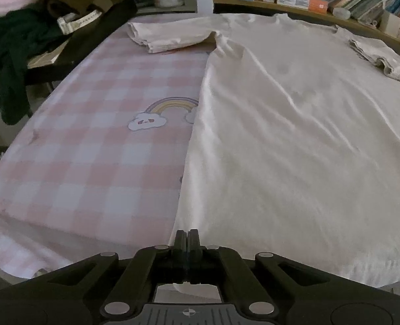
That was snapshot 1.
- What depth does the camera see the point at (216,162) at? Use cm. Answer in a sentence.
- The point at (216,162) appears at a camera distance of 21.8 cm.
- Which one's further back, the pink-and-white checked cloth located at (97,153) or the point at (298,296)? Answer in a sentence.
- Between the pink-and-white checked cloth located at (97,153) and the point at (298,296), the more distant from the lens is the pink-and-white checked cloth located at (97,153).
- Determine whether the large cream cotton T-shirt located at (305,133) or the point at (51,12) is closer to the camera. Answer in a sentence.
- When the large cream cotton T-shirt located at (305,133) and the point at (51,12) are compared by distance to the camera, the closer is the large cream cotton T-shirt located at (305,133).
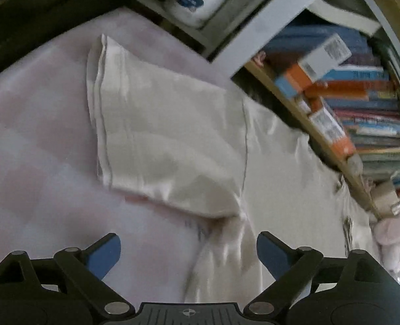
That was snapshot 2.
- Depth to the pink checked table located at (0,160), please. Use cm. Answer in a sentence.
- The pink checked table located at (0,160) lies at roughly 12.3 cm from the camera.
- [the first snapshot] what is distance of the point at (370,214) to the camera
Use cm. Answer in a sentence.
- Measured from the camera, the point at (370,214) is 17.7 cm away.
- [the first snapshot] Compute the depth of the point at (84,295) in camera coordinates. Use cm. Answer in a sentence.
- The distance from the camera to the point at (84,295) is 6.0 cm.
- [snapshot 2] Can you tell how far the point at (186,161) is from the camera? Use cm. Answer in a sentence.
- The point at (186,161) has a depth from the camera of 23.0 cm.
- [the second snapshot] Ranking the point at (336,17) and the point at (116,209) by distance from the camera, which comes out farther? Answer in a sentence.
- Of the point at (336,17) and the point at (116,209), the one with the larger depth is the point at (336,17).
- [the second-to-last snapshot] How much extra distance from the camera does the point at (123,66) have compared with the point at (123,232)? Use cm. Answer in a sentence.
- Measured from the camera, the point at (123,66) sits behind the point at (123,232) by 17.6 cm.
